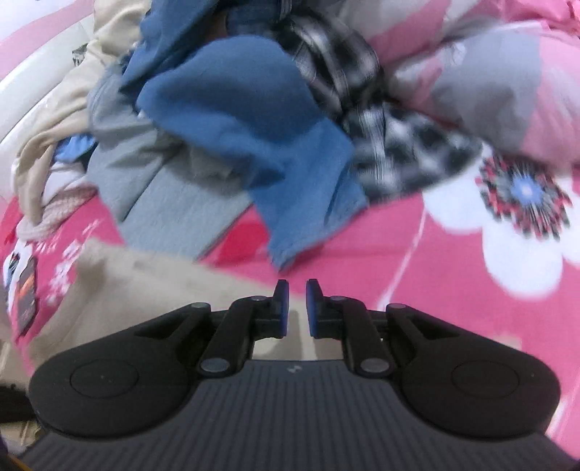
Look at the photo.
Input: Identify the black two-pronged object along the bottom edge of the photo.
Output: It is the gripper belonging to the robot or hand-held device.
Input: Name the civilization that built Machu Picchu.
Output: The Inca civilization built Machu Picchu.
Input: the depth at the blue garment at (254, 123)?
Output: 0.236 meters.
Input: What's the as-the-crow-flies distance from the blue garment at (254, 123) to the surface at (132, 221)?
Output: 0.178 meters.
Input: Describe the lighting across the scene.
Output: Soft light falls across the scene, with scattered brighter patches on the fabric.
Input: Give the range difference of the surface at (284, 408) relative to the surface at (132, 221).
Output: -0.227 meters.
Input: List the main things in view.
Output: Piled clothes, floral bedding, black gripper
